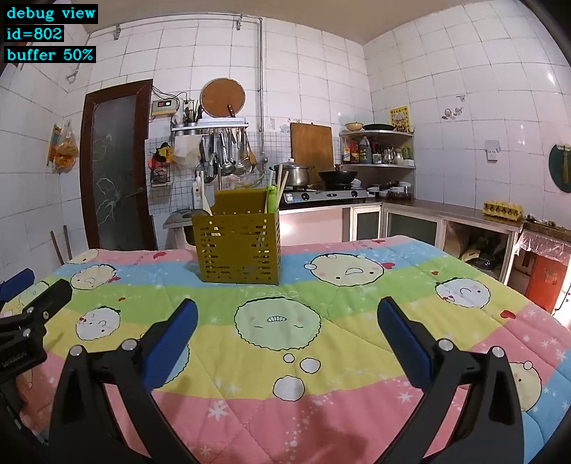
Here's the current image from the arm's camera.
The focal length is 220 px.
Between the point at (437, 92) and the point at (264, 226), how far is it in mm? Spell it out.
Two thousand one hundred twenty-three millimetres.
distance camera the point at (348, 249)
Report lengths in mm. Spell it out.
Five hundred eight millimetres.
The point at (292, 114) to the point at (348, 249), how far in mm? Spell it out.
One thousand six hundred seventy-nine millimetres.
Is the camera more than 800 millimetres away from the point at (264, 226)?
No.
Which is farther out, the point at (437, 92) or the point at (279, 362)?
The point at (437, 92).
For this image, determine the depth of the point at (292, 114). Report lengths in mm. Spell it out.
One thousand seven hundred sixty-five millimetres.
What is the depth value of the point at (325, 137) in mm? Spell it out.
One thousand nine hundred sixteen millimetres.
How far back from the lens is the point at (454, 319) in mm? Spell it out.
Two hundred ten millimetres.
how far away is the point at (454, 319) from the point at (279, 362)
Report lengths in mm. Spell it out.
Two hundred twenty-nine millimetres.
